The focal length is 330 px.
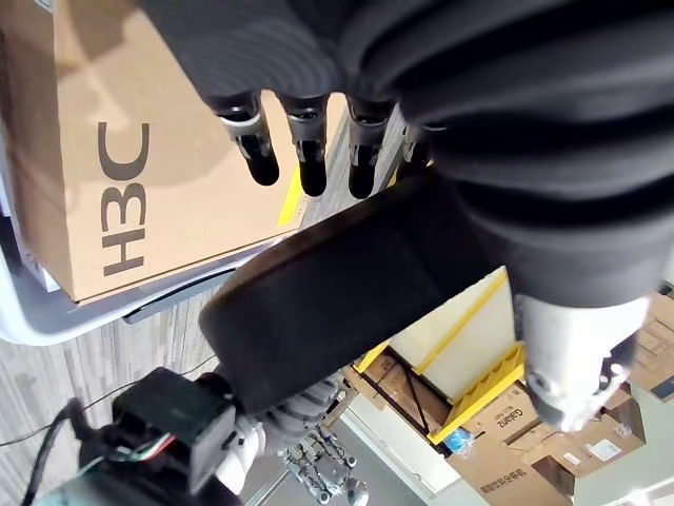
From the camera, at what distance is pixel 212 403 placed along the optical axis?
0.165 m

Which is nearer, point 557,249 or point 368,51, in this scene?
point 368,51

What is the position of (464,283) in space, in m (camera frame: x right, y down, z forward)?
(0.045, 0.004, 0.119)

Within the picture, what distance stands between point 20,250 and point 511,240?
432mm

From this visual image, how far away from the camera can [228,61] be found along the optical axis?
0.078m

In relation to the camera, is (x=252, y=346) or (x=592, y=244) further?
(x=252, y=346)

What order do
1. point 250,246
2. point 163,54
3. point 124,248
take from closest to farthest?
point 163,54 < point 124,248 < point 250,246

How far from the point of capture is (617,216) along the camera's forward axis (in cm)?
7.6

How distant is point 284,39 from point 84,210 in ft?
0.977

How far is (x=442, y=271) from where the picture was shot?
11.9cm

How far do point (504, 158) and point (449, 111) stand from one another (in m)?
0.014

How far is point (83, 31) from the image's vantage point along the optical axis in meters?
0.211

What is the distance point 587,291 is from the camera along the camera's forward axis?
0.091 meters

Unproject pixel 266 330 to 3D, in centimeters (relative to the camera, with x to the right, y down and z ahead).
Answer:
(-2.8, 2.2, 12.1)

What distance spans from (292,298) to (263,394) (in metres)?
0.039

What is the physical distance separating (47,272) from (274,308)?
0.345 metres

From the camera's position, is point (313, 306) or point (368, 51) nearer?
point (368, 51)

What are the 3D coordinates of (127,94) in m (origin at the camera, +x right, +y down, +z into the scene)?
(-0.162, -0.134, 0.250)

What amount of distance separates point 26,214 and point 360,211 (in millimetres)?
347

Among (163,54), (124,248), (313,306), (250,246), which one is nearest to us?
(313,306)

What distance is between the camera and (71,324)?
1.288 ft

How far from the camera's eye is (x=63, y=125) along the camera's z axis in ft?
0.774

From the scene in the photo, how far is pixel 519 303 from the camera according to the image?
0.105 m
